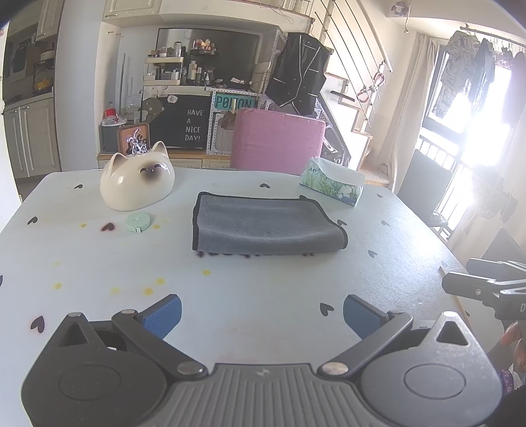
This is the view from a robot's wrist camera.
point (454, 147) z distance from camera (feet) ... 6
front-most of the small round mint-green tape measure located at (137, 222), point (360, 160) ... small round mint-green tape measure located at (137, 222)
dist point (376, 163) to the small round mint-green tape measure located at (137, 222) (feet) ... 10
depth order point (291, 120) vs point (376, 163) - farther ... point (376, 163)
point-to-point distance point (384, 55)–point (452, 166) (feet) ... 4
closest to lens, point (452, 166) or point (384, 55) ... point (384, 55)
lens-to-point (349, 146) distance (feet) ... 7
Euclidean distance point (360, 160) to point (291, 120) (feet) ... 3
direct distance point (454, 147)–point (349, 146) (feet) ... 4
